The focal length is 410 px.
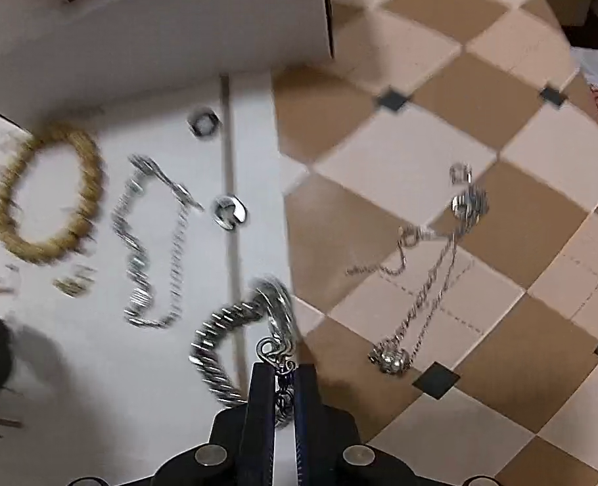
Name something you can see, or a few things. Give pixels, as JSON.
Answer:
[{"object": "chunky silver curb-chain bracelet", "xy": [234, 345]}]

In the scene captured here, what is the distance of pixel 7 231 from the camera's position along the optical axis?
181mm

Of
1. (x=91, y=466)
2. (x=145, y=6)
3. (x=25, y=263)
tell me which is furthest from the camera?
(x=25, y=263)

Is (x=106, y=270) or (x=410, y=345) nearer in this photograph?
(x=410, y=345)

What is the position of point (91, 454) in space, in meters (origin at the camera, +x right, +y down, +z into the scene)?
(-0.097, 0.097, 0.151)

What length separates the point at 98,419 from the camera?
0.508 feet

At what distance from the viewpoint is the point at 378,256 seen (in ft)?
0.52

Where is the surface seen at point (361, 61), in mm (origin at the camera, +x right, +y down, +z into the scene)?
(30, -87, 179)

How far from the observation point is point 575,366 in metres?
0.14

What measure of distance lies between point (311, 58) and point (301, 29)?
22mm

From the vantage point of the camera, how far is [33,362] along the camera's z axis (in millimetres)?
164

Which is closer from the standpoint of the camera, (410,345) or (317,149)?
(410,345)

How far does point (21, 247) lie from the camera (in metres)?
0.18

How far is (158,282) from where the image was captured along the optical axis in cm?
16.6

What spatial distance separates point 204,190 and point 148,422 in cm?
10.4

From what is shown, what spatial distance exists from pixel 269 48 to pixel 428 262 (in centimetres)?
11.6

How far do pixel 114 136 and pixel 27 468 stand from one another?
7.17 inches

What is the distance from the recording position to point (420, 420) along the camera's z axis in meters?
0.14
